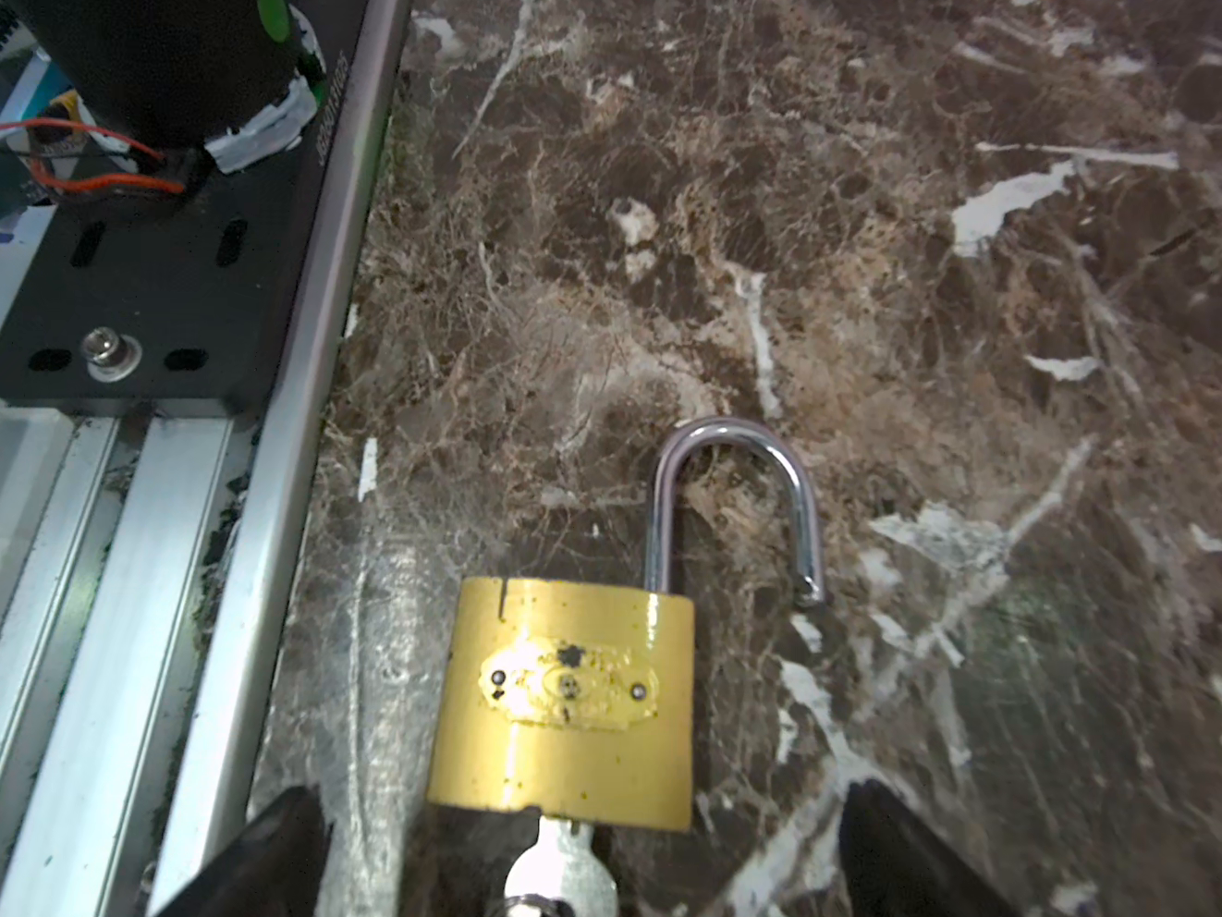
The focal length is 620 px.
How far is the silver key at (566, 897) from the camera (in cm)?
10.9
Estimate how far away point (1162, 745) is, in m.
0.12
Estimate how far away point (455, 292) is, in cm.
17.2
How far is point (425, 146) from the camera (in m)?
0.20
